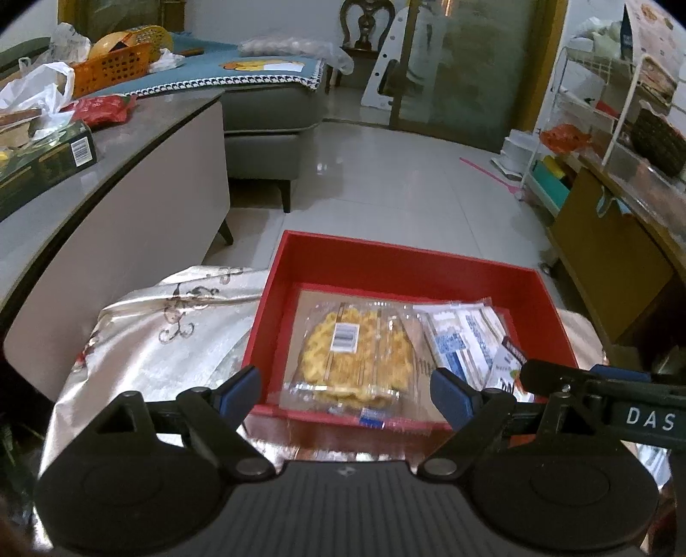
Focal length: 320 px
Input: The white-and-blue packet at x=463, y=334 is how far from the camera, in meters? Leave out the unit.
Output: 0.304
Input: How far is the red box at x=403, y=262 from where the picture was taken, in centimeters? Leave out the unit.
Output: 32.3
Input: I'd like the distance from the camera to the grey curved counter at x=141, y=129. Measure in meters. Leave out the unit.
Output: 0.349
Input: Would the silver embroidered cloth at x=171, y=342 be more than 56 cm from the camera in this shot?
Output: no
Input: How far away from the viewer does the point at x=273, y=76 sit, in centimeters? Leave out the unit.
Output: 58.1
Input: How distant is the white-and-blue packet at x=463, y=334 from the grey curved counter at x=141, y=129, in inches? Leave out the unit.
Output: 20.0
